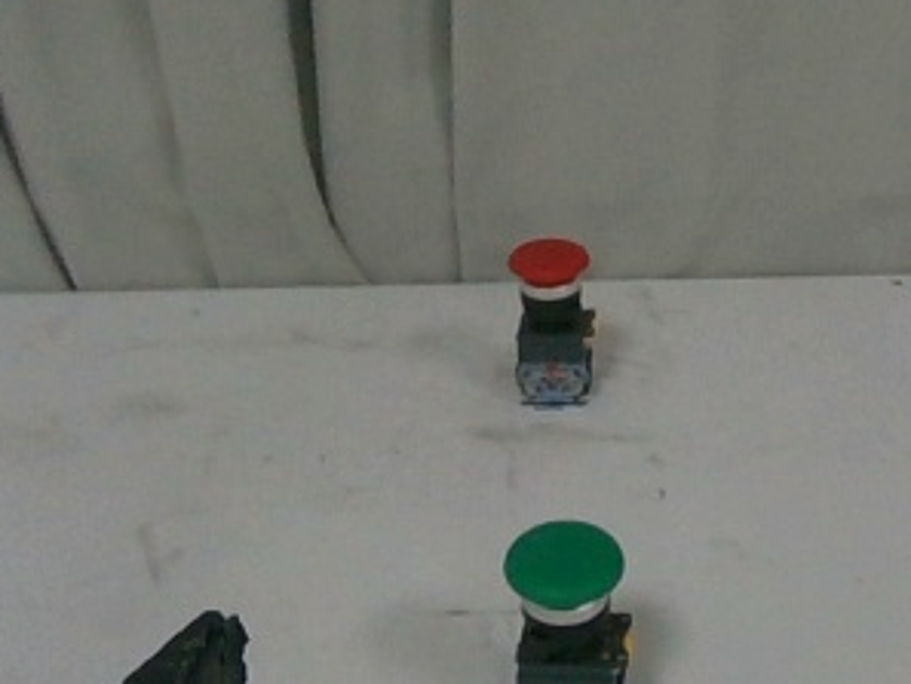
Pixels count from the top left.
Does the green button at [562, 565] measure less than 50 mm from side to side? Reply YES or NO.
YES

